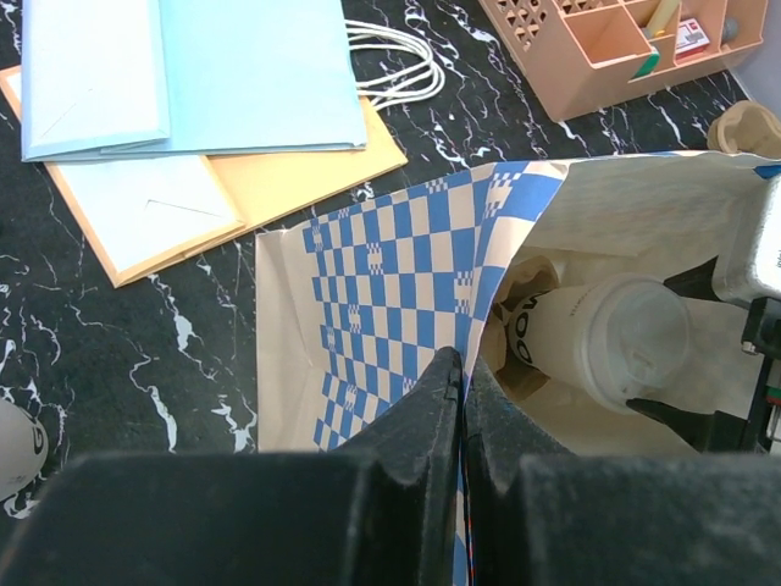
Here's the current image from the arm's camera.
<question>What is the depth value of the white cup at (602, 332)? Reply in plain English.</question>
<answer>Somewhere near 12.3 inches.</answer>
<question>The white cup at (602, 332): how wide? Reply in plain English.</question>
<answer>4.0 inches, roughly.</answer>
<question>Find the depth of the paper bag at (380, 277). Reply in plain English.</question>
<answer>Somewhere near 7.5 inches.</answer>
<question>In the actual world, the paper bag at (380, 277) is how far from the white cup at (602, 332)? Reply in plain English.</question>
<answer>Around 6.6 inches, point to point.</answer>
